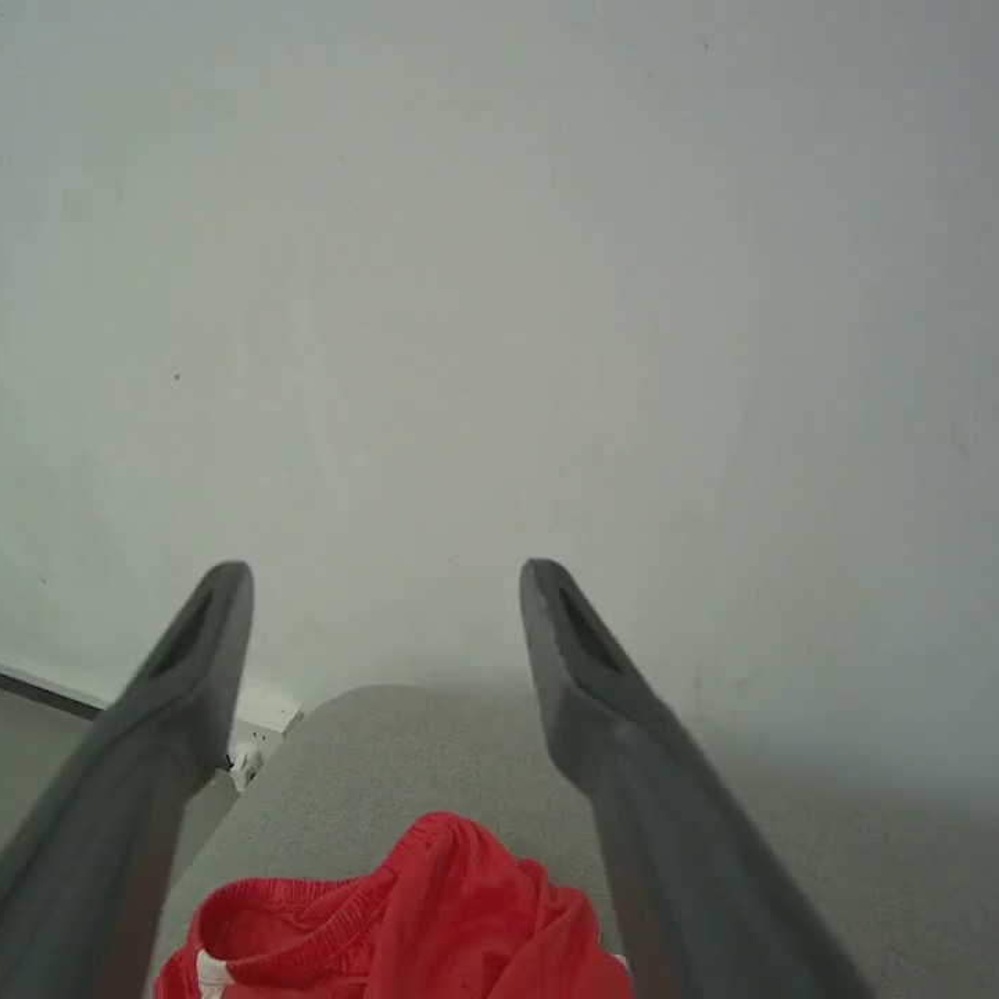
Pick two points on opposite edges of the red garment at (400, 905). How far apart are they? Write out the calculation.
True span ≈ 21.6 cm
Edges: (200, 905), (591, 905)
Span in pixels = 591 - 200 = 391 px
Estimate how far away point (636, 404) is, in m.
0.511
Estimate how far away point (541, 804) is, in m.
0.465
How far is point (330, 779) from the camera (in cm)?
50.2
